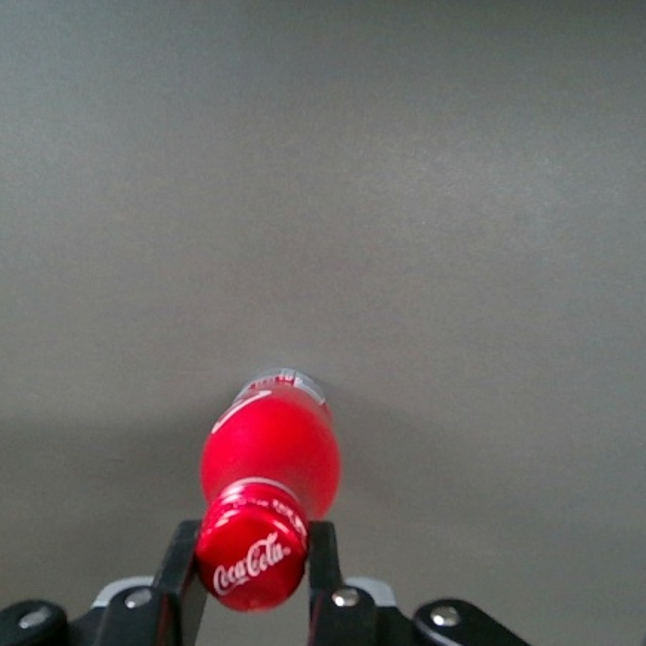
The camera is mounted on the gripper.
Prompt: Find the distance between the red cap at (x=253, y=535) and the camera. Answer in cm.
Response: The red cap at (x=253, y=535) sits about 13.4 cm away.

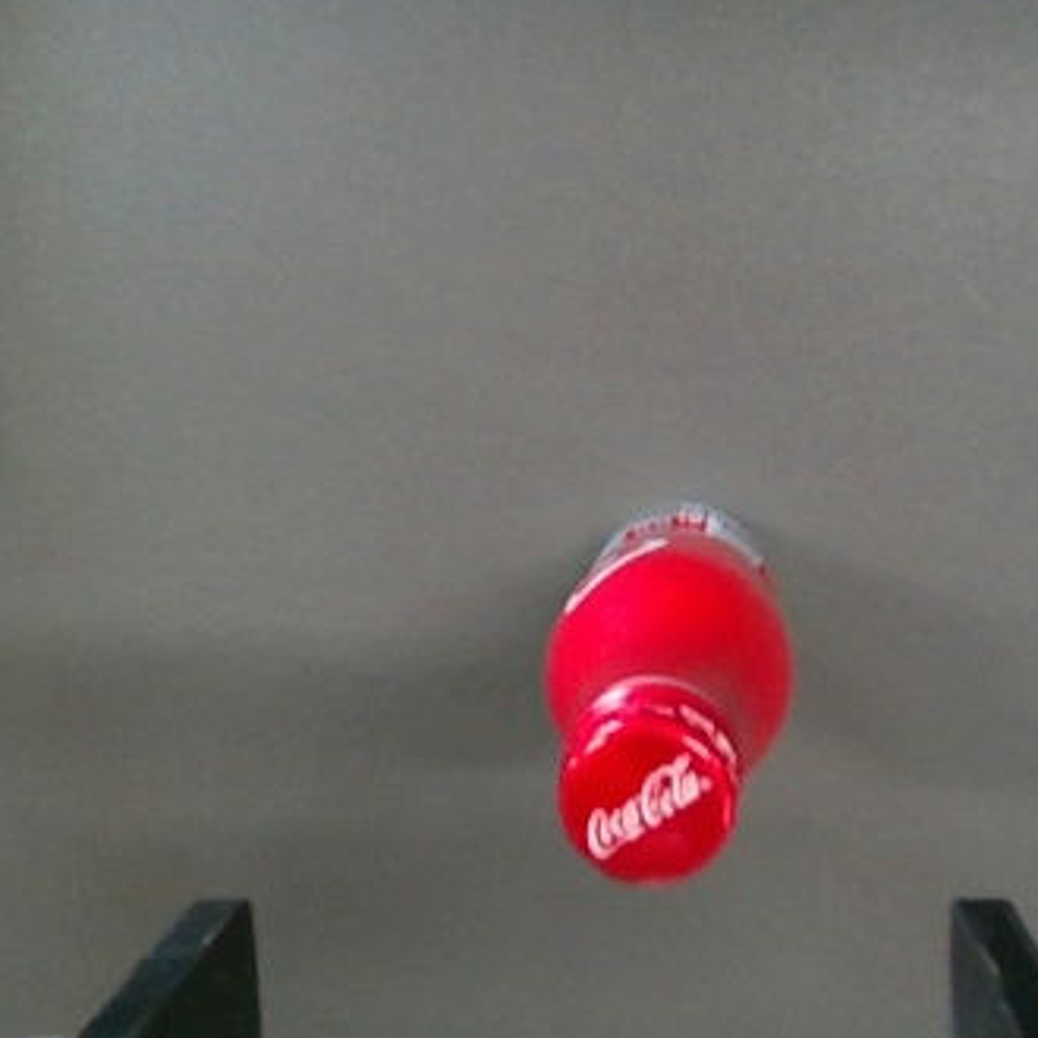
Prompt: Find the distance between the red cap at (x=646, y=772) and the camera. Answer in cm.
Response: The red cap at (x=646, y=772) sits about 18.2 cm away.

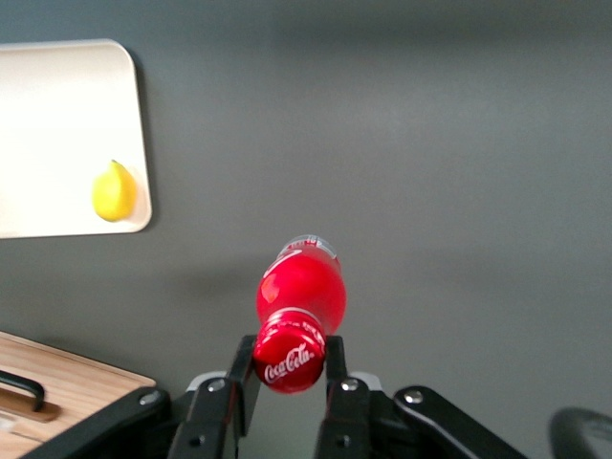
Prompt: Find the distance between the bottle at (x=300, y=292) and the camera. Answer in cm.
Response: The bottle at (x=300, y=292) sits about 18.0 cm away.

